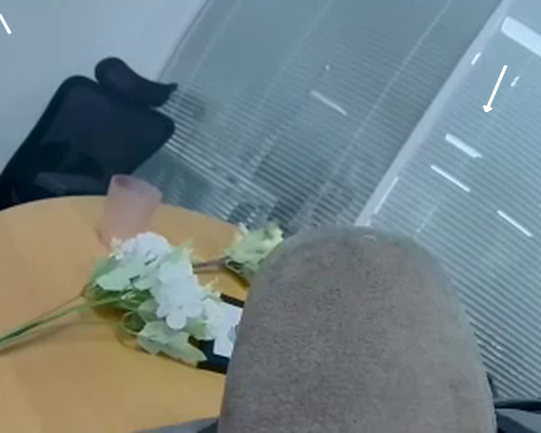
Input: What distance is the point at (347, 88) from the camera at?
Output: Maybe 91.0 centimetres.
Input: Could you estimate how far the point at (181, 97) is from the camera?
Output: That's 122.4 centimetres.
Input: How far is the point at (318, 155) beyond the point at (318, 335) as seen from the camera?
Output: Something like 85.6 centimetres.
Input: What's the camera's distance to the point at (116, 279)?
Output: Somewhere near 27.8 centimetres.
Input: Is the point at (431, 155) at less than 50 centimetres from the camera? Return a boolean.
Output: False
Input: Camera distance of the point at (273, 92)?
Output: 103.2 centimetres.
